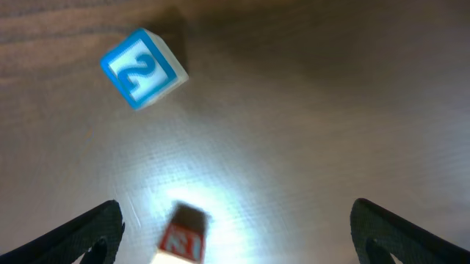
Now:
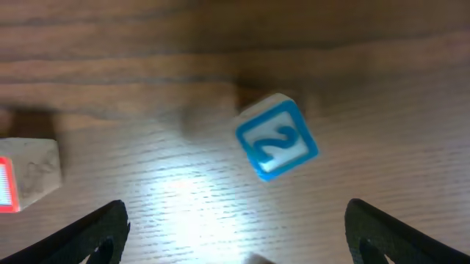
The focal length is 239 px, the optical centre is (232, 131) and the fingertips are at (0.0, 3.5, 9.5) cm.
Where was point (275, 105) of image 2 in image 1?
[129, 35]
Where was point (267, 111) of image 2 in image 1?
[124, 41]
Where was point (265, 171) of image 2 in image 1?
[134, 100]
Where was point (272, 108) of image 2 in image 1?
[127, 38]
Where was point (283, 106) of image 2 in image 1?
[137, 35]
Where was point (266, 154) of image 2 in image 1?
[133, 83]
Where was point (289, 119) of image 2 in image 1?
[144, 46]
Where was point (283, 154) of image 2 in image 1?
[146, 82]
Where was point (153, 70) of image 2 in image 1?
[45, 26]
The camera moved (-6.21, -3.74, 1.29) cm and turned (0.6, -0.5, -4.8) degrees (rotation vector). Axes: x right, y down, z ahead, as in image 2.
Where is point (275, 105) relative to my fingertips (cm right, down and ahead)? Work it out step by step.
In image 1: (129, 35)
Lens distortion: small
Without the rotation = (129, 35) rotated by (-0.6, 0.5, 4.8) degrees = (140, 30)
Parallax in x = 140 - 275 = -135 px
Pixels from centre = 140 - 232 = -92 px
Depth = (focal length · move right - pixels from centre · move ahead) / parallax = (239 · (-6.21) - (-92) · 1.29) / (-135) = (-1484.19 - (-118.68)) / (-135) = -1365.51 / (-135) = 10.1 cm
Right of the camera = (x - centre x) · depth / focal length = (275 - 232) · 10.1 / 239 = 1.8 cm
Down from the camera = (y - centre y) · depth / focal length = (105 - 131) · 10.1 / 239 = -1.1 cm
Offset = (right, down, depth) - fingertips = (1.8, -1.1, 10.1) - (0.0, 3.5, 9.5) = (1.8, -4.6, 0.6) cm
Between the fingers? no
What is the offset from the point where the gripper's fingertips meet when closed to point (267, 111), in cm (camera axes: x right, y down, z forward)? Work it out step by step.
In image 1: (124, 41)
Lens distortion: small
Without the rotation = (124, 41) rotated by (-0.6, 0.5, 4.8) degrees = (135, 36)
Parallax in x = 135 - 267 = -132 px
Pixels from centre = 135 - 232 = -97 px
Depth = (focal length · move right - pixels from centre · move ahead) / parallax = (239 · (-6.21) - (-97) · 1.29) / (-132) = (-1484.19 - (-125.13)) / (-132) = -1359.06 / (-132) = 10.3 cm
Right of the camera = (x - centre x) · depth / focal length = (267 - 232) · 10.3 / 239 = 1.5 cm
Down from the camera = (y - centre y) · depth / focal length = (111 - 131) · 10.3 / 239 = -0.9 cm
Offset = (right, down, depth) - fingertips = (1.5, -0.9, 10.3) - (0.0, 3.5, 9.5) = (1.5, -4.4, 0.8) cm
Between the fingers? no
